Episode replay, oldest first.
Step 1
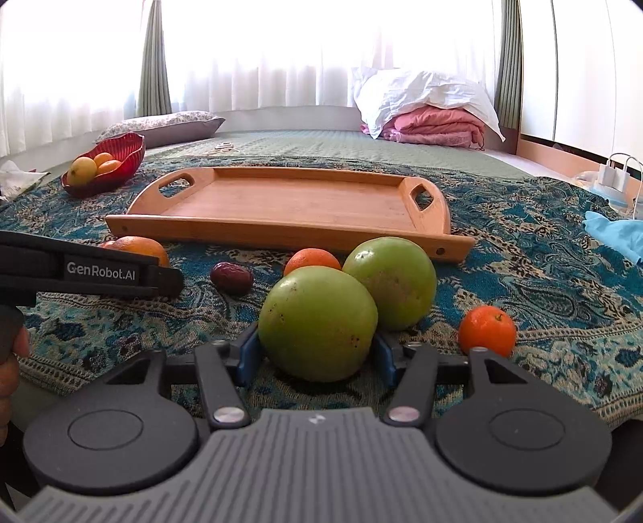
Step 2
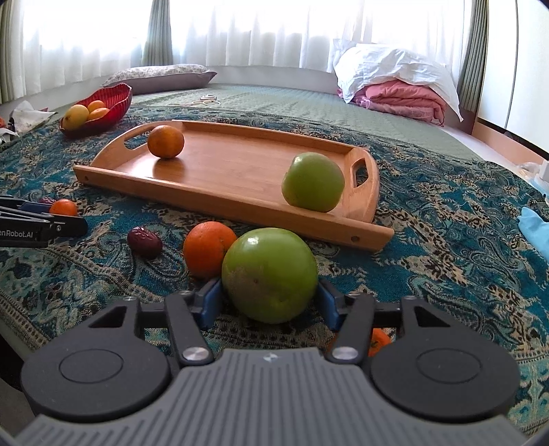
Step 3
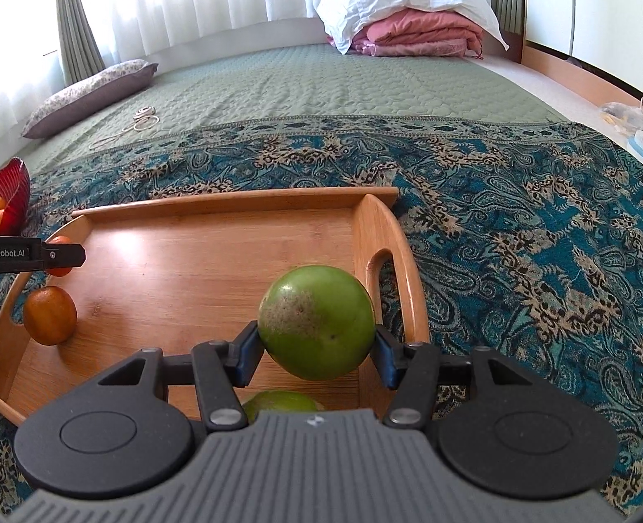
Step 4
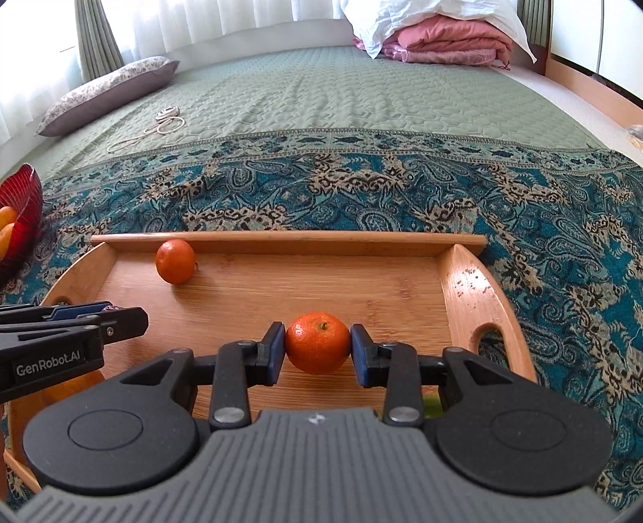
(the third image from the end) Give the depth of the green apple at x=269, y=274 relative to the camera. 109 mm
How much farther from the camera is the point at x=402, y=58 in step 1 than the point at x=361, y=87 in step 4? 819 mm
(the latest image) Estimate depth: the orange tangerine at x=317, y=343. 125 mm
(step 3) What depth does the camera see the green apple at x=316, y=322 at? 110 mm
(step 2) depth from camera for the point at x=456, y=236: 242 mm
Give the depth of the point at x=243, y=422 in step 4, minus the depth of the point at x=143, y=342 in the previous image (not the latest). -134 mm
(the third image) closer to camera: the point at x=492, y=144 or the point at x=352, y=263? The point at x=352, y=263
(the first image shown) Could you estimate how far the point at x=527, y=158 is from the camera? 1298 mm
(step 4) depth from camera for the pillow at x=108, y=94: 830 mm
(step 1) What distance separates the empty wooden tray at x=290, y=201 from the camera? 363 mm
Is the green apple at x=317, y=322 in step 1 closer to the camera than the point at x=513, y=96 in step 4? Yes
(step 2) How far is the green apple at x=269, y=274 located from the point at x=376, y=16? 1823 mm
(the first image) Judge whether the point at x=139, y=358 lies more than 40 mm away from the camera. Yes
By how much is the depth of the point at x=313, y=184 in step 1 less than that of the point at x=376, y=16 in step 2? 722 mm
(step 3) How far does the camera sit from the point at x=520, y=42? 954 mm
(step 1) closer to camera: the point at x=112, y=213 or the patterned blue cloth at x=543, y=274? The patterned blue cloth at x=543, y=274
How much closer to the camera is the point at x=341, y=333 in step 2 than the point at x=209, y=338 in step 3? 125 mm
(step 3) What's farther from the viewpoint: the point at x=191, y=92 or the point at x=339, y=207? The point at x=191, y=92
